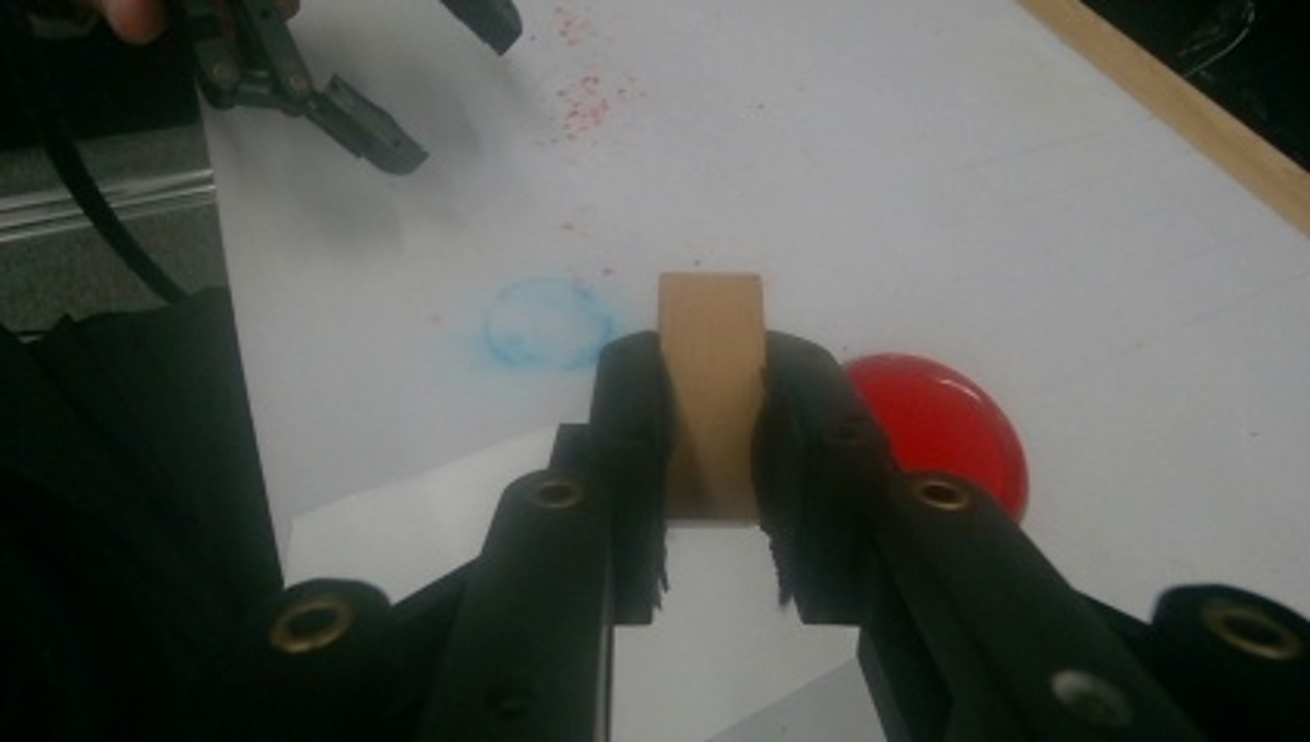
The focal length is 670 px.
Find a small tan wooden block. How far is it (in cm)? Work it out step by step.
Location: (712, 384)
Edge pixels: (713, 273), (713, 520)
Span in pixels = 520 - 273 = 247 px
Real span ≈ 3.6 cm
Depth = focal length × real span / span in pixels = 670 × 3.6 / 247 = 9.8 cm
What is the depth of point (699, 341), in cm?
9.7
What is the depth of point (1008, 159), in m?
0.356
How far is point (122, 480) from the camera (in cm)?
25.7
